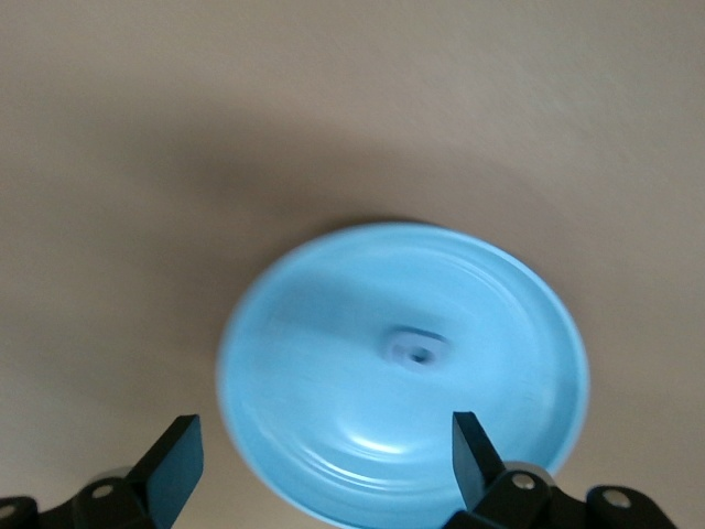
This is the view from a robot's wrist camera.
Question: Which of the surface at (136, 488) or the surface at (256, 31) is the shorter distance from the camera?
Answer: surface at (136, 488)

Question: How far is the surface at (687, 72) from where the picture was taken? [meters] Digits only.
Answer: 0.197

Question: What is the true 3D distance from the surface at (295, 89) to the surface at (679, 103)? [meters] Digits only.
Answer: 0.185

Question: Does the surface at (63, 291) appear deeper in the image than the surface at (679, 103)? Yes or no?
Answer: yes

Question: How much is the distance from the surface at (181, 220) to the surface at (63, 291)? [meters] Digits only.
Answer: 0.089

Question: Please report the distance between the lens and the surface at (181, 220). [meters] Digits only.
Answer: 0.234

